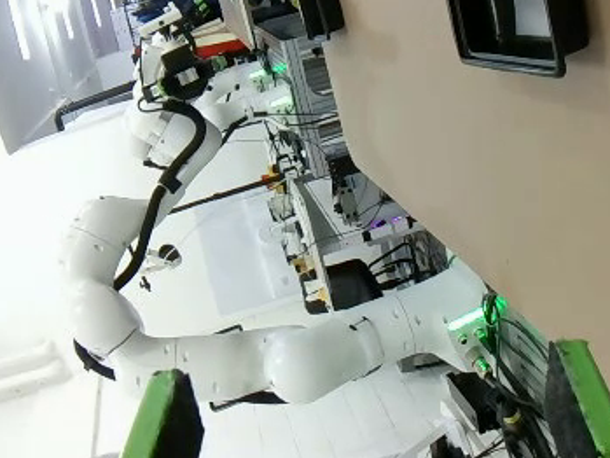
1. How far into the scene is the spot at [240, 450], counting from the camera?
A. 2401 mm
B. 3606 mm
B
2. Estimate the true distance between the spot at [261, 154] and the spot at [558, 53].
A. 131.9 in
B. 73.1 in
A
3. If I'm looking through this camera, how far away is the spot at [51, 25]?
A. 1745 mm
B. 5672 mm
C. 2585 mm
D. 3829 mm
B
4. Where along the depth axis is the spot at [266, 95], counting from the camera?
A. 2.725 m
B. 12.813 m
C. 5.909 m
A
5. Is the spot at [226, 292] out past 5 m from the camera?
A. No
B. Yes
A
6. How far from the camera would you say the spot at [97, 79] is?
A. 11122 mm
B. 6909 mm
B
